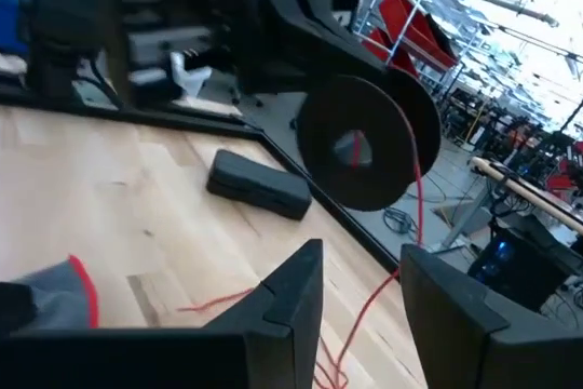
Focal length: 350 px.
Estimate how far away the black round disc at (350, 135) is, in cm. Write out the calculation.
Physical span ≈ 6.4 cm
Edges: (321, 86), (392, 203)
Apparent span = √((392 - 321)² + (203 - 86)²) = 137 px
Distance from the camera = focal length × physical span / apparent span = 350 × 6.4 / 137 = 16.4 cm
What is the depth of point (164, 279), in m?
0.339
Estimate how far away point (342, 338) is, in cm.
38.4
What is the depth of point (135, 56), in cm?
14.8
